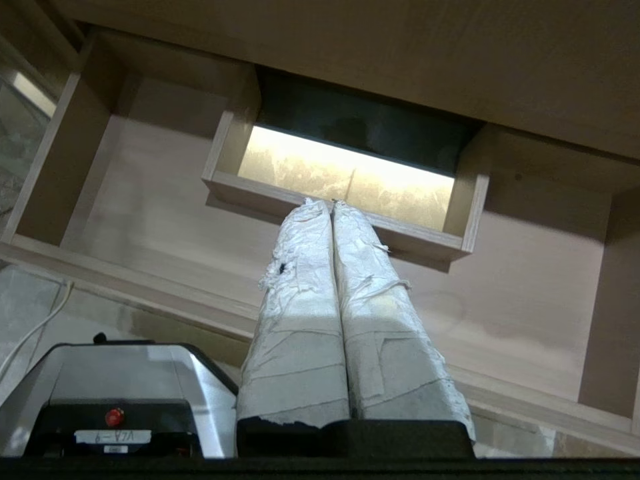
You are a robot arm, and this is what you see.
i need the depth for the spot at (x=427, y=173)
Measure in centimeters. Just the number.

80.8

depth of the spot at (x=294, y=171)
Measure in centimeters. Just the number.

79.9

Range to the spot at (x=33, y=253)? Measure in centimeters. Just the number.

57.4

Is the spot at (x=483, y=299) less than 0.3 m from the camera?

No.

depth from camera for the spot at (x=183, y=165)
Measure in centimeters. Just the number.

76.0

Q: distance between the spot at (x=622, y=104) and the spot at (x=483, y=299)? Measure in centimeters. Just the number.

35.0

